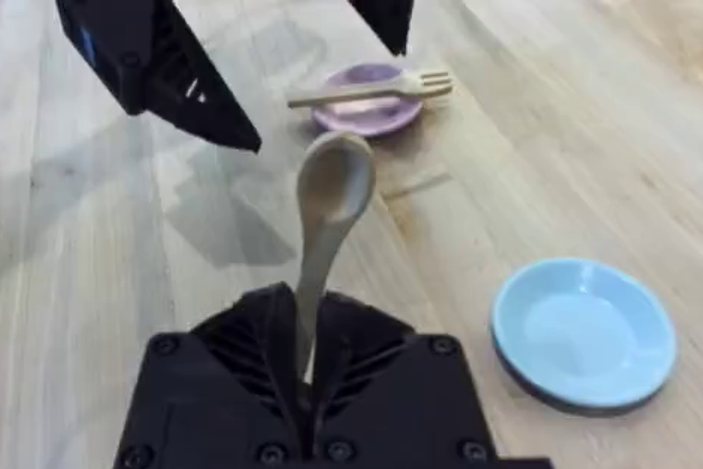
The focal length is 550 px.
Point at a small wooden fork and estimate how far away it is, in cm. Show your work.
Location: (423, 84)
Edge pixels: (287, 97), (452, 82)
Apparent size = sqrt((452 - 287)**2 + (97 - 82)**2) = 166 px
Actual size ~ 11.3 cm
Distance from the camera = focal length * actual size / apparent size = 550 * 11.3 / 166 = 37.4 cm
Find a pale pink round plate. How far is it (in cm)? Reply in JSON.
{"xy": [370, 118], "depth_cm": 37.5}
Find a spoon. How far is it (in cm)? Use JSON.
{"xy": [338, 174], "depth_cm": 17.4}
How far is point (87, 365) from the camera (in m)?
0.297
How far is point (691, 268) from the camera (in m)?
0.280
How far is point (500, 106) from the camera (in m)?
0.374
